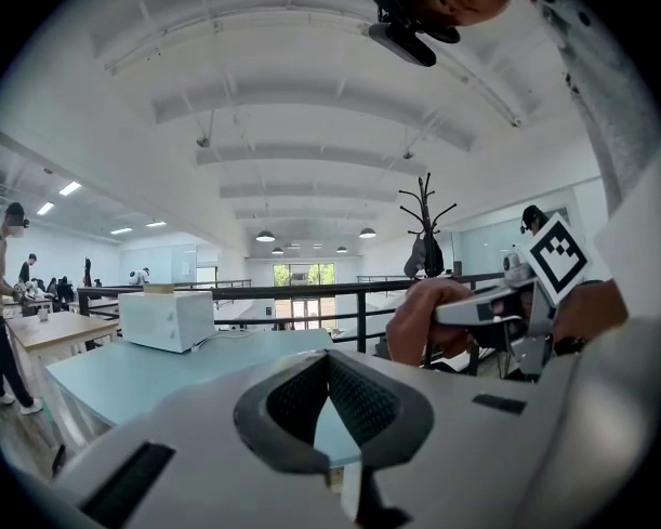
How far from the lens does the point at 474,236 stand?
13.941 feet

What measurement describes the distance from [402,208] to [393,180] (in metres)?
4.062

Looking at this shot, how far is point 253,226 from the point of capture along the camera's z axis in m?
6.207

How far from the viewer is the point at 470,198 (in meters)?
3.814

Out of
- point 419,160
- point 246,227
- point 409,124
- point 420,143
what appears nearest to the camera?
point 409,124

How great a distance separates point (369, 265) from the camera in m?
6.470

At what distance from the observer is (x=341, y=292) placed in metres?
1.151

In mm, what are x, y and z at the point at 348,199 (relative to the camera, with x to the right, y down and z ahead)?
(600, -2112, 5099)

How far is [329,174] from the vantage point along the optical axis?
4.067m

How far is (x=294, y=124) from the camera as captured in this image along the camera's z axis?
98.85 inches

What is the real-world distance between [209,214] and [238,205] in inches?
49.01

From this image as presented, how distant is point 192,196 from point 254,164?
166.7 cm

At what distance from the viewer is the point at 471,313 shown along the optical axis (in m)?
0.149

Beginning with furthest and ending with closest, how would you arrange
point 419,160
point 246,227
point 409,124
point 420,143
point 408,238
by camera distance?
point 246,227 → point 408,238 → point 419,160 → point 420,143 → point 409,124

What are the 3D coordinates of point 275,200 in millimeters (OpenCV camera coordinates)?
(-1760, -2060, 4905)

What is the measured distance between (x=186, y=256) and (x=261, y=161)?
13.301 ft

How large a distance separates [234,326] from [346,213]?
5483 millimetres

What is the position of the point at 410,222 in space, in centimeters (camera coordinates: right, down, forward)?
(259.2, -137.6, 493.5)

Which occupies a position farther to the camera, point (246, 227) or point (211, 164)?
point (246, 227)

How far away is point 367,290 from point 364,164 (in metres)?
3.528

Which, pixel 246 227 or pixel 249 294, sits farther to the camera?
pixel 246 227

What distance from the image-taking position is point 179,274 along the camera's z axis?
165.24 inches
